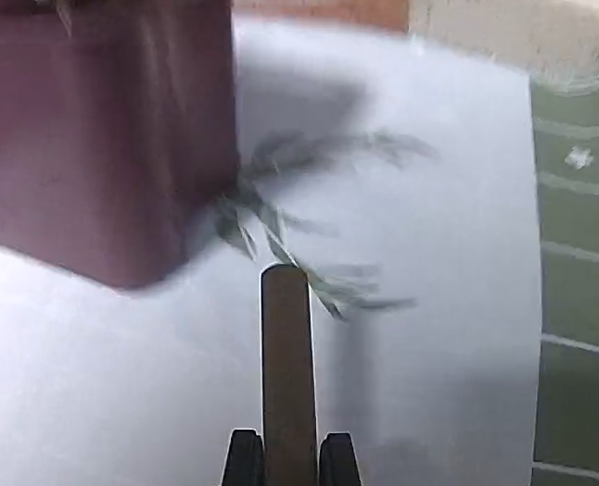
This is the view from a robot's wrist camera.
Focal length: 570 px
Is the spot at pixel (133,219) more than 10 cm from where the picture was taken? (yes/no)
yes
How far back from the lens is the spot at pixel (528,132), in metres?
0.28
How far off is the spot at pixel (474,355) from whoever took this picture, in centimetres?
18
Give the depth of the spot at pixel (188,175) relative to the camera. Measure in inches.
8
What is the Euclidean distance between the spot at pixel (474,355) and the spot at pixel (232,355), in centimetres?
8
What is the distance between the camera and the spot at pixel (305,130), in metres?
0.27
